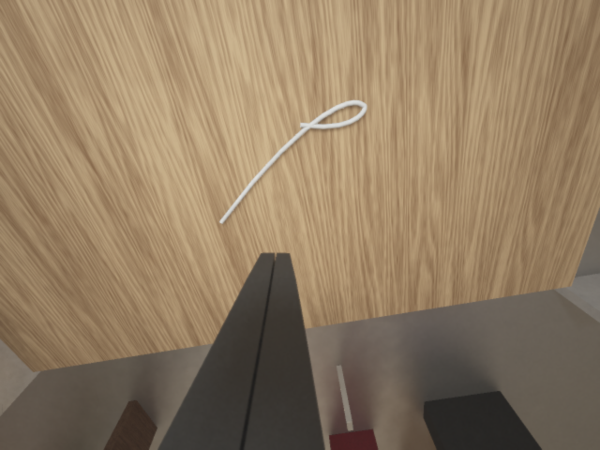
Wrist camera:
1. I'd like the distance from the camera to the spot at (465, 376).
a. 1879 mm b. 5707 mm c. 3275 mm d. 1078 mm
a. 1879 mm
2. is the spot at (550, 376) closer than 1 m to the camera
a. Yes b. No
b. No
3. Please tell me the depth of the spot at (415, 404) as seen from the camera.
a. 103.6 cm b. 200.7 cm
b. 200.7 cm
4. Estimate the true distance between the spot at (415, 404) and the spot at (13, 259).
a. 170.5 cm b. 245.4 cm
b. 245.4 cm
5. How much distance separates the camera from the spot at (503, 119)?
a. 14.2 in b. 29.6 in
a. 14.2 in
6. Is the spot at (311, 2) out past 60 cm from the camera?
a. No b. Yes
a. No
